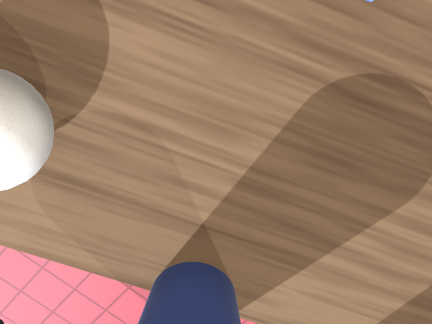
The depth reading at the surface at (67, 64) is 0.250 metres.
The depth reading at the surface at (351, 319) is 0.308 metres.
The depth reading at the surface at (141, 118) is 0.260 metres.
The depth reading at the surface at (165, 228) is 0.285 metres.
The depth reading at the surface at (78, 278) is 0.300 metres.
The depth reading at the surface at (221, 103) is 0.257 metres.
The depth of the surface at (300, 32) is 0.242 metres.
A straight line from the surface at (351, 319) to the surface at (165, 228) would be 0.131 metres long.
